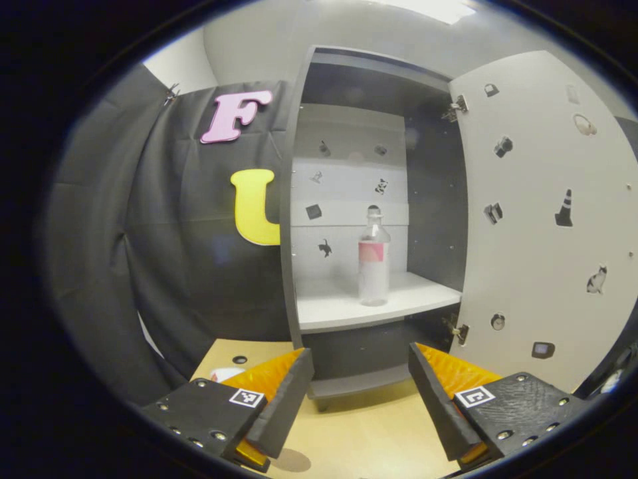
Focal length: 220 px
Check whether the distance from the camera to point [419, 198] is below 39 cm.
No

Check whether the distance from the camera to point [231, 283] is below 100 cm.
Yes

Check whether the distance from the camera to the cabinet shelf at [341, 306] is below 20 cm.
No

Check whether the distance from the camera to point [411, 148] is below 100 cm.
Yes

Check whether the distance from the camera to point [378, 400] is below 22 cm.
No

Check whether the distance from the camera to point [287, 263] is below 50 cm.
Yes

